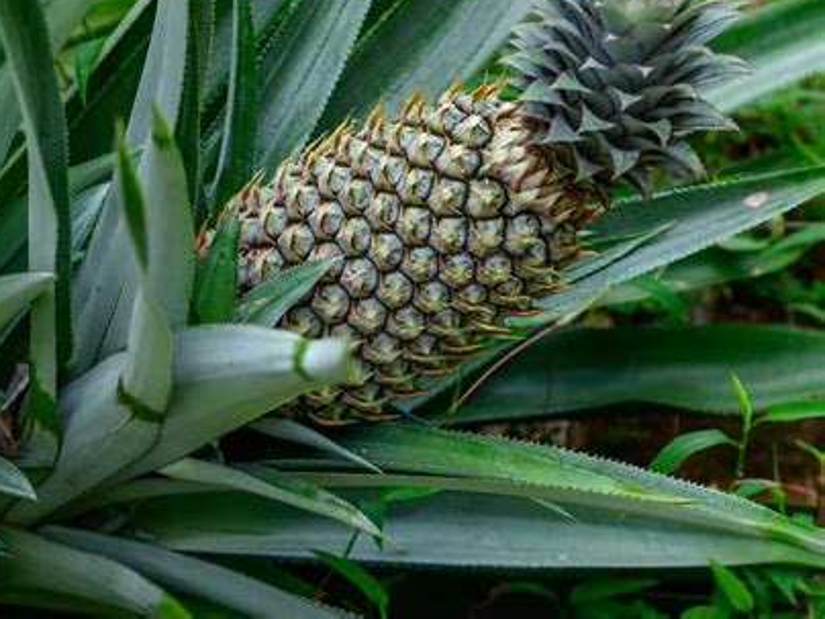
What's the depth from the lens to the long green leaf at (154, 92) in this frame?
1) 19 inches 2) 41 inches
2

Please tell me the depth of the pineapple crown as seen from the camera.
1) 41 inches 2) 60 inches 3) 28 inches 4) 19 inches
1

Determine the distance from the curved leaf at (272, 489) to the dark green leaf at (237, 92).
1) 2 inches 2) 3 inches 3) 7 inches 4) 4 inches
3

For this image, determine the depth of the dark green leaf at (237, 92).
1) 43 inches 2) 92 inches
1

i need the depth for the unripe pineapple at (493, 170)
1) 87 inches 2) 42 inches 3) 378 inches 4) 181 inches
2

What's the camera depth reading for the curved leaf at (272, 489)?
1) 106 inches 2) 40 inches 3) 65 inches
2

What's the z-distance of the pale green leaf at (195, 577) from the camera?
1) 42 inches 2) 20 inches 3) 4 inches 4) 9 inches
1

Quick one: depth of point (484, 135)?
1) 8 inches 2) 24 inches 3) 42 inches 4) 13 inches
3

